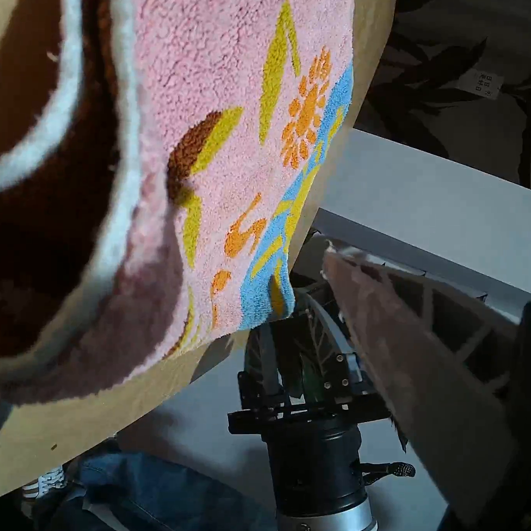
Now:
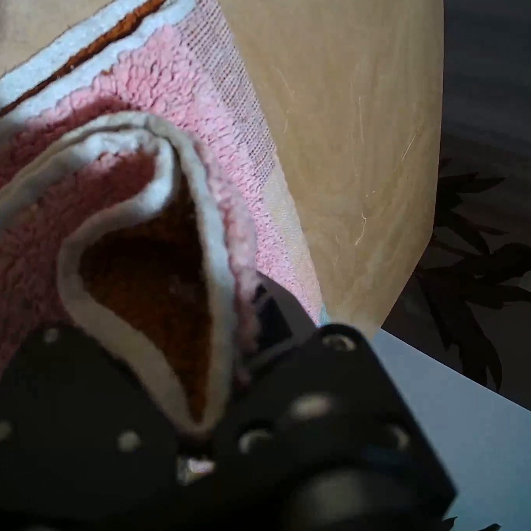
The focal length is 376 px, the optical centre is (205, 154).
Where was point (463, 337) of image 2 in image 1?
[412, 137]
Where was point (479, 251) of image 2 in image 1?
[419, 61]
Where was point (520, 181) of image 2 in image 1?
out of view
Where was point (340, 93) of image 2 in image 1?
out of view
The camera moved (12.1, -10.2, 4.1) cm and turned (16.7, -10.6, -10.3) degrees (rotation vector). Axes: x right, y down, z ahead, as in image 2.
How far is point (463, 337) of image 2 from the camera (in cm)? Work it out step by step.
In image 1: (412, 137)
Lens distortion: too large to triangulate
Estimated depth ≈ 92.4 cm
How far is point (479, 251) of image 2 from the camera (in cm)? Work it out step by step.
In image 1: (419, 61)
Lens distortion: too large to triangulate
Estimated depth ≈ 94.2 cm
